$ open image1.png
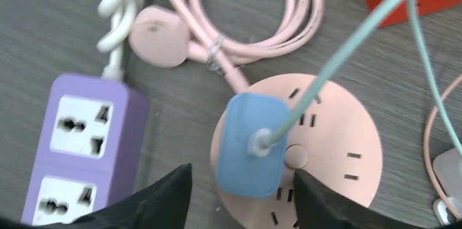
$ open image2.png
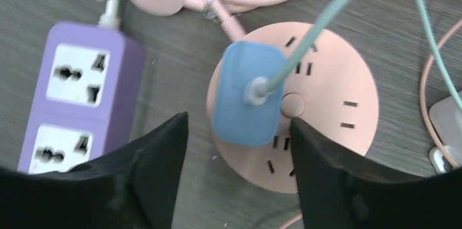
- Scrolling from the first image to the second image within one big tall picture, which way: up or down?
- down
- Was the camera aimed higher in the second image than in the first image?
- no
